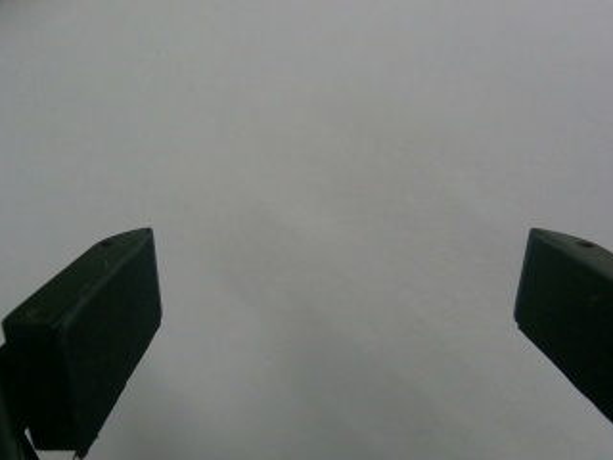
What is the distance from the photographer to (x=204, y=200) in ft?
0.695

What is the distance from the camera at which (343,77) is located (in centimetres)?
24.5

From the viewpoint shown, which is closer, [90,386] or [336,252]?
[90,386]

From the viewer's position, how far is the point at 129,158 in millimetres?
228

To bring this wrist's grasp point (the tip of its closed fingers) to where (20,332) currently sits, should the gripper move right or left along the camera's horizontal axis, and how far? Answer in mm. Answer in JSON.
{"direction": "left", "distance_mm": 48}

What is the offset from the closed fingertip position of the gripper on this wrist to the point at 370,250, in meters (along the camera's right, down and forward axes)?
(0.023, 0.003, 0.080)

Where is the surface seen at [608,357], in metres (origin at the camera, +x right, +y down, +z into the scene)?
(0.053, 0.022, 0.074)

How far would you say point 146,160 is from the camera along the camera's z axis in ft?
0.743

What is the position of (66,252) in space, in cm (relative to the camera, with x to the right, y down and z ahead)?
(-11.9, 1.1, 20.3)

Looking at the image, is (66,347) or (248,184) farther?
(248,184)

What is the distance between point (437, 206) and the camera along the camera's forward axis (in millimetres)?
201

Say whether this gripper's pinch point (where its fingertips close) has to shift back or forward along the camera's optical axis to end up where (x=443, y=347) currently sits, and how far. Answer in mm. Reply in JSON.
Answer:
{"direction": "forward", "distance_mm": 57}

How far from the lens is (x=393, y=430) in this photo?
157mm

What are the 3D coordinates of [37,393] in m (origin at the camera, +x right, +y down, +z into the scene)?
(-0.041, 0.025, 0.062)

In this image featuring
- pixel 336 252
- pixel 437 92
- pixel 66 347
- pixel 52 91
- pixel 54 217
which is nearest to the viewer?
pixel 66 347

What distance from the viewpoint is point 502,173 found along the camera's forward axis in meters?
0.206

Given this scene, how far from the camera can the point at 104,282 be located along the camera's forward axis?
0.234 ft

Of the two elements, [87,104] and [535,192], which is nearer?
[535,192]

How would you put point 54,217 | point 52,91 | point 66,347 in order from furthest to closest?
point 52,91, point 54,217, point 66,347

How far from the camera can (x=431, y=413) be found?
15.9cm

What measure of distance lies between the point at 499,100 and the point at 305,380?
0.179 metres

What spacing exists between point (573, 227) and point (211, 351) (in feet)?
0.559

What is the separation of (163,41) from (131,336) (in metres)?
0.248

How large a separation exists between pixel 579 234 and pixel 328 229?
113 mm

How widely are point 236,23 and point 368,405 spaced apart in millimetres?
245

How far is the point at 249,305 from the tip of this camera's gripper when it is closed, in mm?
82

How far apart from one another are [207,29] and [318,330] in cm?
21.4
